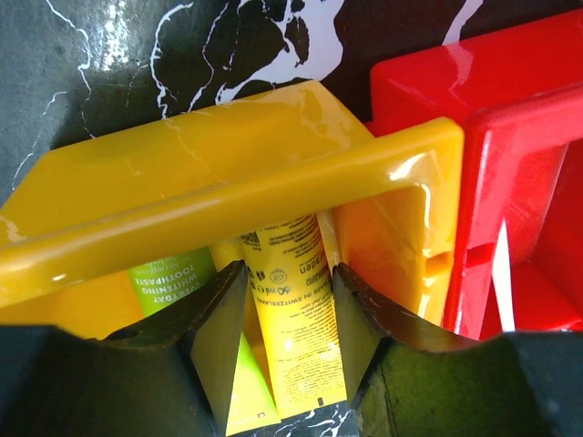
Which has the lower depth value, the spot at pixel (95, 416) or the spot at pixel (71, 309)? The spot at pixel (95, 416).
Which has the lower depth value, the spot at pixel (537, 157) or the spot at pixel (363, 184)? The spot at pixel (363, 184).
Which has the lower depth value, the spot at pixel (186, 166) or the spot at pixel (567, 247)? The spot at pixel (186, 166).
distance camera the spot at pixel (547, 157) 6.8 inches.
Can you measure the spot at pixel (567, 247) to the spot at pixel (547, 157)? 2.1 inches.
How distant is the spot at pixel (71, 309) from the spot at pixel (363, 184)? 4.0 inches.
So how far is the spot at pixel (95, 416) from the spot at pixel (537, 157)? 7.9 inches.
